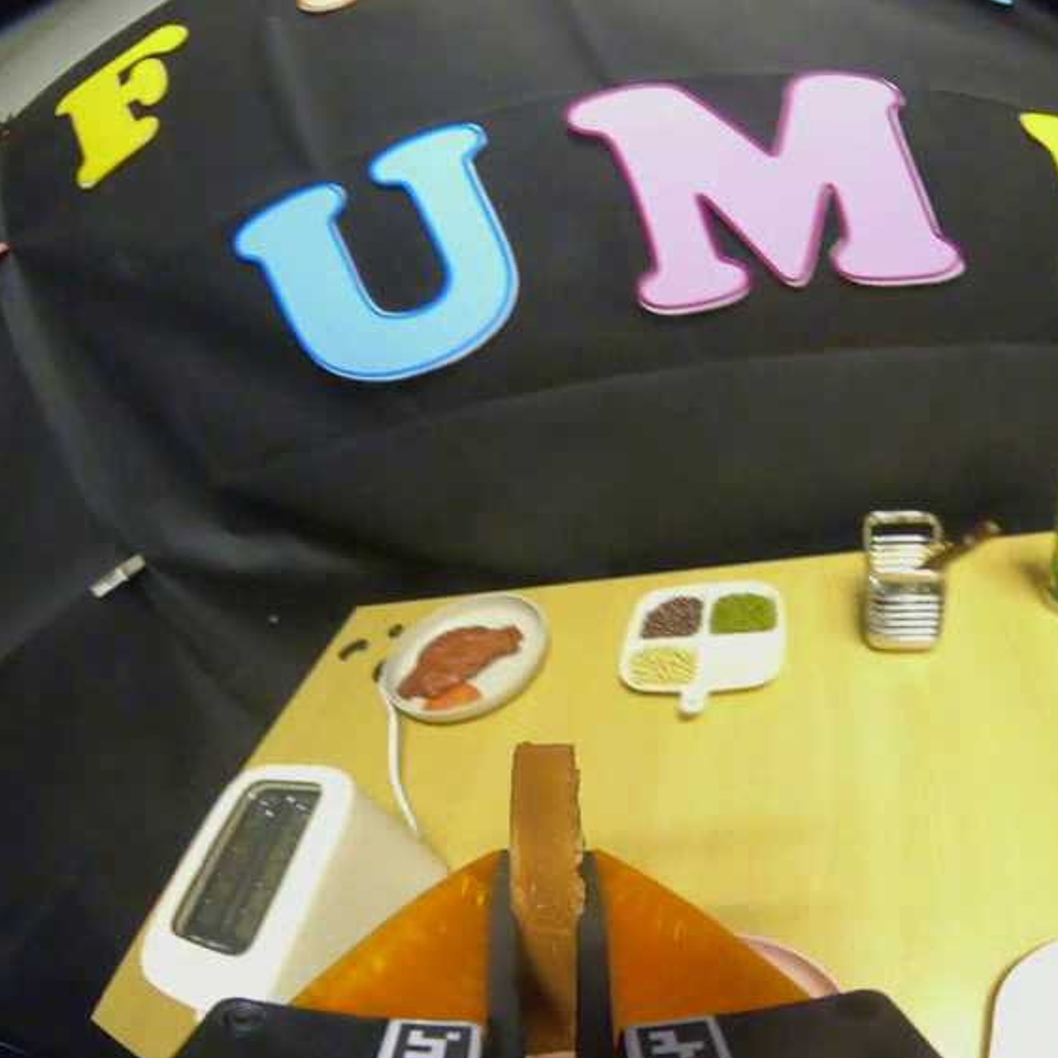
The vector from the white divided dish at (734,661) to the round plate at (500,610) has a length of 30.1 cm.
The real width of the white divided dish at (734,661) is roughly 15.6 cm.
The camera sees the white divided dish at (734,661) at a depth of 54.2 cm.
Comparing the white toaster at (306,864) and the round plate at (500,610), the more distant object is the round plate.
